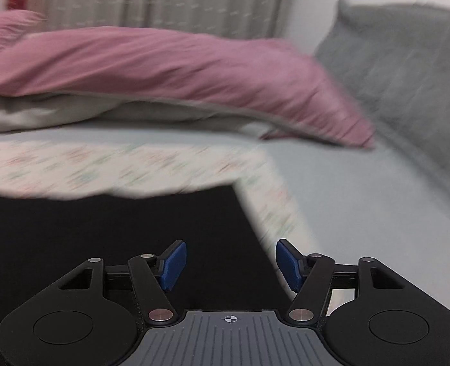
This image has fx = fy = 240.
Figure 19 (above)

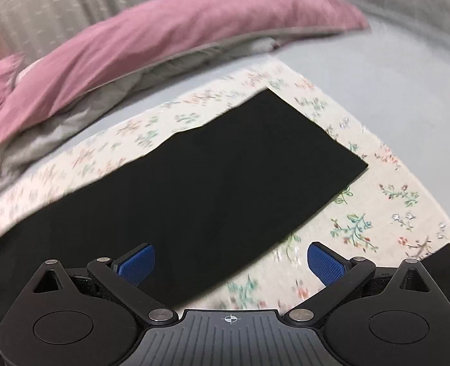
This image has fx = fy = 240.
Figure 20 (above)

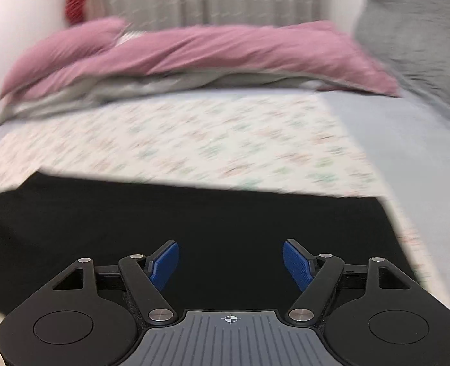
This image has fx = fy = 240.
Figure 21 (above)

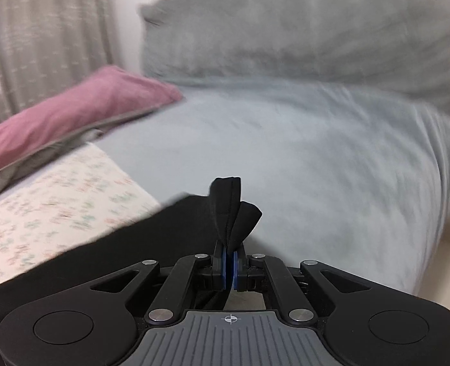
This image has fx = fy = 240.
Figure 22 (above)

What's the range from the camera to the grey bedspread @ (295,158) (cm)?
37.7 cm
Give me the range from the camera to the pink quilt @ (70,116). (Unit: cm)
62.5 cm
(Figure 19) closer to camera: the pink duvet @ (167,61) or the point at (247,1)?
the pink duvet @ (167,61)
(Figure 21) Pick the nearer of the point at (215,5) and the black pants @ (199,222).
the black pants @ (199,222)
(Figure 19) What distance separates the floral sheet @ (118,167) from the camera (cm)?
31.7 cm
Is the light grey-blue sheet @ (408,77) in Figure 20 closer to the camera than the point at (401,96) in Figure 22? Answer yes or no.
yes
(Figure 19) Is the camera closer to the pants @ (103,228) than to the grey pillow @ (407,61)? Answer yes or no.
yes
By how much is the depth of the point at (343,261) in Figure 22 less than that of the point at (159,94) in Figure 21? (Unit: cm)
51.1 cm
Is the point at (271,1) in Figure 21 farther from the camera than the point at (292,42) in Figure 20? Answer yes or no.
yes
